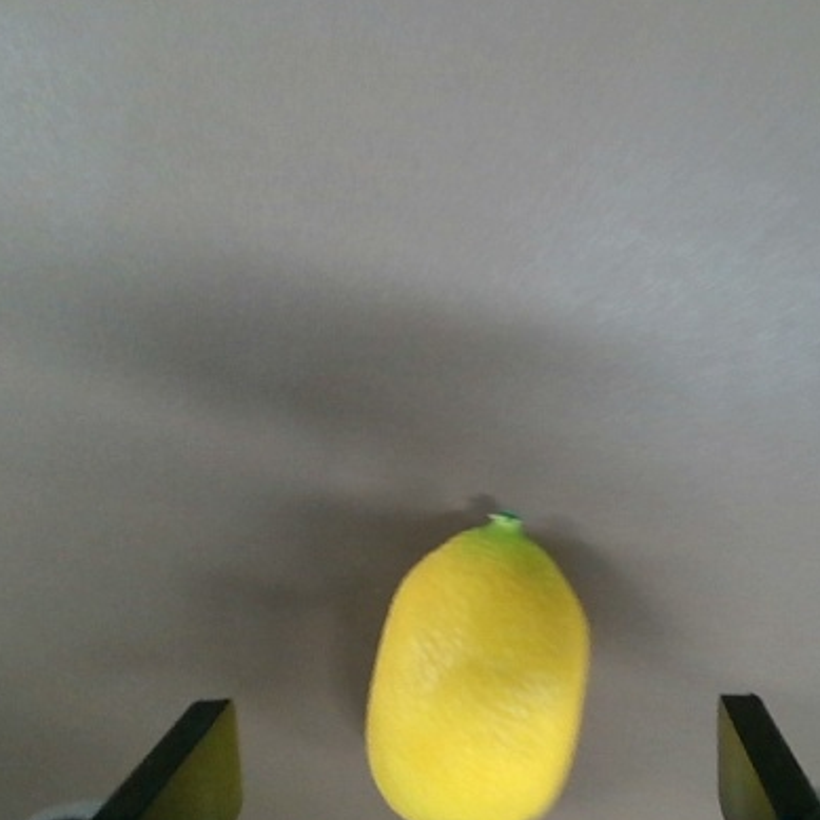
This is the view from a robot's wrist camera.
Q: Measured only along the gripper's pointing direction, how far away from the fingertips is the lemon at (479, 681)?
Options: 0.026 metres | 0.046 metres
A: 0.046 metres
